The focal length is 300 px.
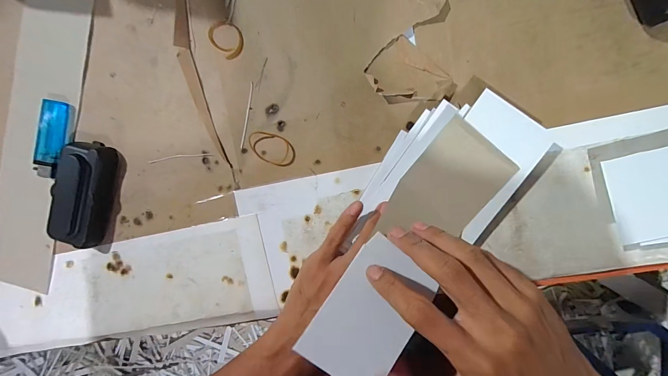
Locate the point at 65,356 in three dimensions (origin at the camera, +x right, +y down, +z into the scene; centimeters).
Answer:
(-95.8, 60.2, 105.7)

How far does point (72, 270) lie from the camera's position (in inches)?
12.86

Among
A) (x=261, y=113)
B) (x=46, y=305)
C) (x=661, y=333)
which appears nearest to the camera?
(x=261, y=113)

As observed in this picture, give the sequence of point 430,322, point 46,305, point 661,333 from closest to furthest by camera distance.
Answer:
point 430,322, point 46,305, point 661,333

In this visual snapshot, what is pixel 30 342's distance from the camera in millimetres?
337

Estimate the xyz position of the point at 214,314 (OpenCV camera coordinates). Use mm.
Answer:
(-129, 137, 320)

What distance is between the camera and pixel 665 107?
267 mm

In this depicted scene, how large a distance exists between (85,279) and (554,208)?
492 millimetres

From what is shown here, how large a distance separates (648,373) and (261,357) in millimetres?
1444

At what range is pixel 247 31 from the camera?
0.298 meters

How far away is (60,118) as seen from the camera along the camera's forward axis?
31.3 cm

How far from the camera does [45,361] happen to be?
1.049 meters

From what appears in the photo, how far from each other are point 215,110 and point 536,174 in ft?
1.052

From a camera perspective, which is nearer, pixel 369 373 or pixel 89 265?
pixel 369 373

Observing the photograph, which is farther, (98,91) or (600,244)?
(98,91)

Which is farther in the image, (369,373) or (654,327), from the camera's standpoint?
(654,327)

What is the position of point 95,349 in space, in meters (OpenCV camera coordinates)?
(-0.845, 0.573, 1.051)

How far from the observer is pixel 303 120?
296 millimetres

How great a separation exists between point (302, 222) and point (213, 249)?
9.8 cm

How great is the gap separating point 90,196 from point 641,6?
1.772 feet

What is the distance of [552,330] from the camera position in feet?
0.648

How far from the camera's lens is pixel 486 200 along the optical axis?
272 millimetres

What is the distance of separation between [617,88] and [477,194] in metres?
0.152
